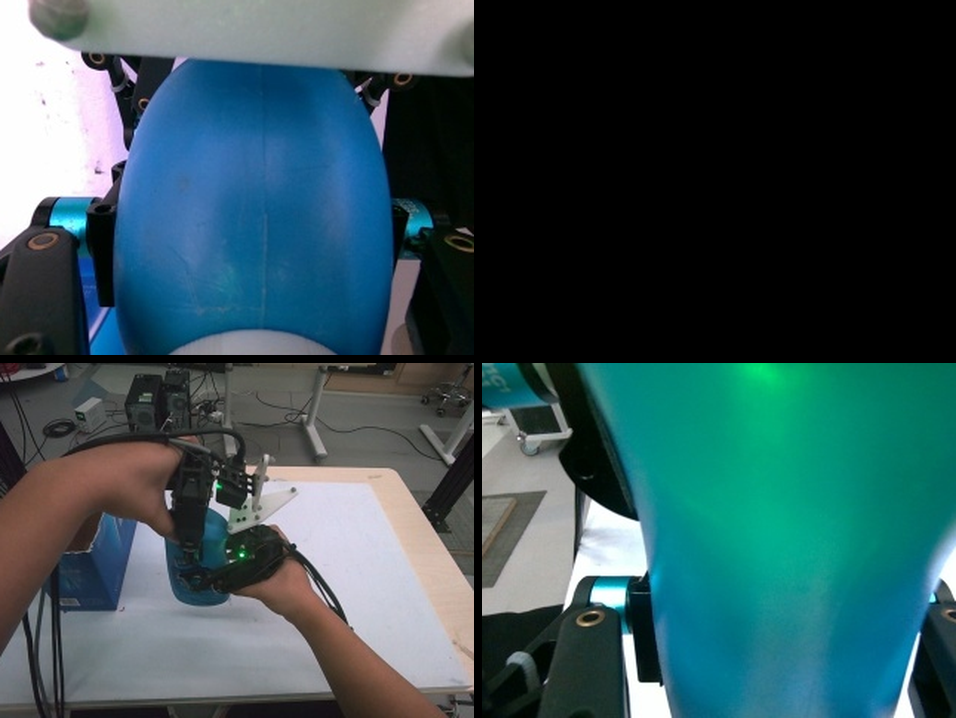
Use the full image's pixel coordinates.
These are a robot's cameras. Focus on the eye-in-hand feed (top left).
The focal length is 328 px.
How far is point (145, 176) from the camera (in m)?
0.072
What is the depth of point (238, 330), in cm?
6.2
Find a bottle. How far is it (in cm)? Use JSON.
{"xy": [253, 212], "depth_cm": 6.5}
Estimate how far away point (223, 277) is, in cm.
6.4
